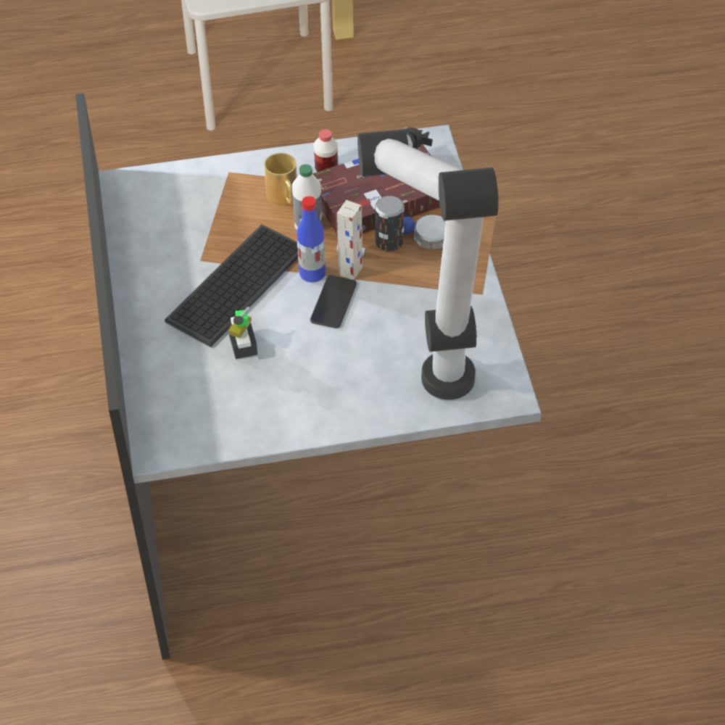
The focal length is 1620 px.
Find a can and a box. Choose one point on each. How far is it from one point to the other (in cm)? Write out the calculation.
Can: at (389, 223), depth ≈ 367.1 cm
Box: at (349, 239), depth ≈ 359.2 cm
Gap in the image plane ≈ 9.9 cm
Depth gap = 367.1 − 359.2 = 7.9 cm
Total distance = √(gap in the image plane² + depth gap²) = √(9.9² + 7.9²) = 12.7 cm
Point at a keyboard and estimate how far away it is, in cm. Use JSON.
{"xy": [234, 285], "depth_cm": 366.3}
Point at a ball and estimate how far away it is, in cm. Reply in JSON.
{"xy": [408, 225], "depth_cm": 375.3}
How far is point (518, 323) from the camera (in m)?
4.586
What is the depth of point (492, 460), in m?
4.283
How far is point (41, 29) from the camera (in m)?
5.438
